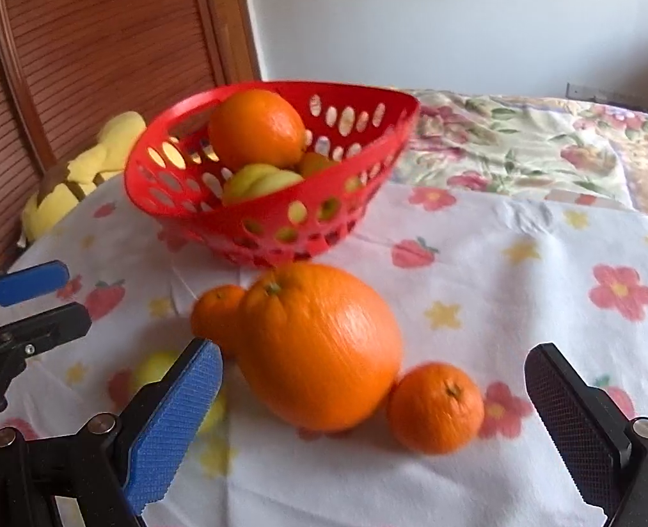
* **which nearer pixel (x=590, y=74) or pixel (x=84, y=280):** Pixel (x=84, y=280)
* **how much farther pixel (x=164, y=222) is than pixel (x=204, y=480):** 5 cm
* **range pixel (x=84, y=280) to pixel (x=164, y=222):** 18 cm
* **pixel (x=195, y=89) z distance from camera:** 114 cm
* **more distant: pixel (x=103, y=47) or pixel (x=496, y=388):** Pixel (x=103, y=47)
